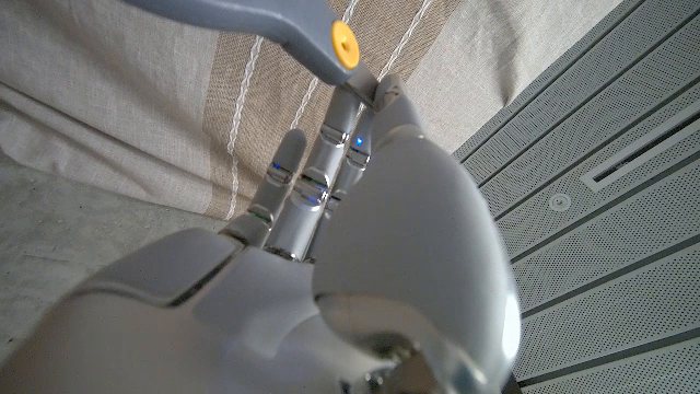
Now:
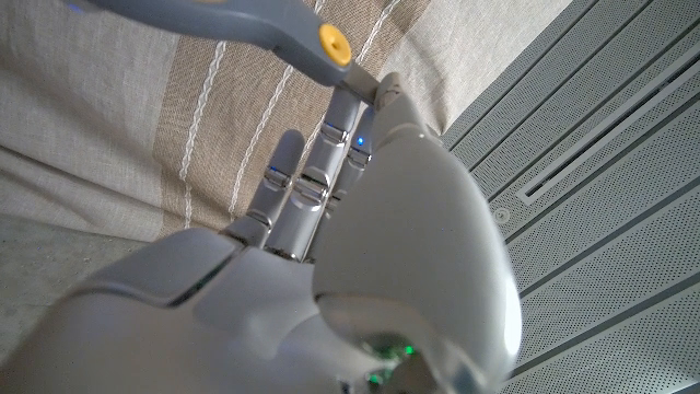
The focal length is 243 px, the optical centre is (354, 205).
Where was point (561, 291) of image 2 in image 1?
[630, 292]
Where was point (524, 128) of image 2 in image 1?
[599, 101]
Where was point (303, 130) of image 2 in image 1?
hidden
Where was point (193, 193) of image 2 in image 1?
[239, 167]
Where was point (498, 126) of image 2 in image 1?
[564, 99]
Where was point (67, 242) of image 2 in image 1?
[130, 210]
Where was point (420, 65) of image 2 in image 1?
[490, 21]
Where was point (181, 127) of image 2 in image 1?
[228, 99]
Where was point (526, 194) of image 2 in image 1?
[594, 179]
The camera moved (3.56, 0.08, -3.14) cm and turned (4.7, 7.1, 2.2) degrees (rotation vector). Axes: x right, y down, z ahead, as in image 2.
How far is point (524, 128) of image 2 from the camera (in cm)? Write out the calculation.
Match in image 1: (599, 101)
Lens distortion: small, but non-square pixels can throw off triangulation
Depth by eye ~ 117.2 cm
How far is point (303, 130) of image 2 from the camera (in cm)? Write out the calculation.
Match in image 1: hidden, so can't triangulate
Depth by eye ~ 54.4 cm
